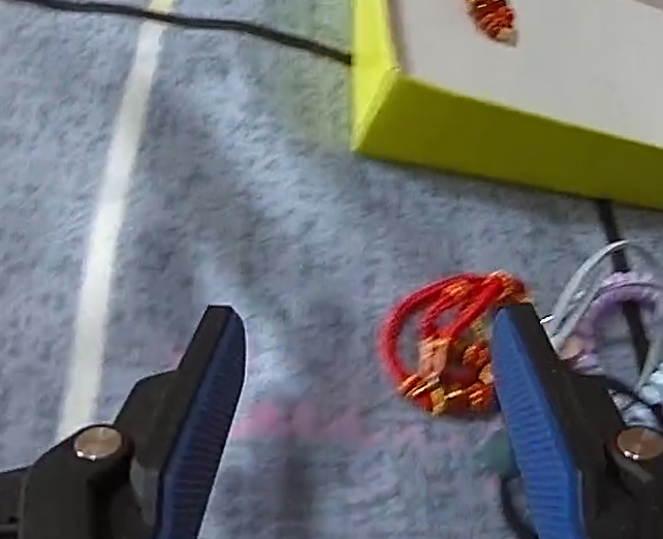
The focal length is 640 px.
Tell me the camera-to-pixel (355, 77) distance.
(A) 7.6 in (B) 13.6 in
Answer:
A
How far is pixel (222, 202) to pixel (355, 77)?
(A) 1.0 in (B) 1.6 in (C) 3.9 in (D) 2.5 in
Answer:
D
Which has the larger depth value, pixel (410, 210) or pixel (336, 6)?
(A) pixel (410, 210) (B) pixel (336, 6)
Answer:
B
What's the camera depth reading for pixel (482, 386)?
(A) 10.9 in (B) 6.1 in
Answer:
B
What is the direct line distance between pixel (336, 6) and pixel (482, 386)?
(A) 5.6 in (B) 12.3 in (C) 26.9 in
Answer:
A
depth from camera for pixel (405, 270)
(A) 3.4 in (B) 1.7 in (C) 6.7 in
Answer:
C
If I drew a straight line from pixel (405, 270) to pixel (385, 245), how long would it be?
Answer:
0.3 in
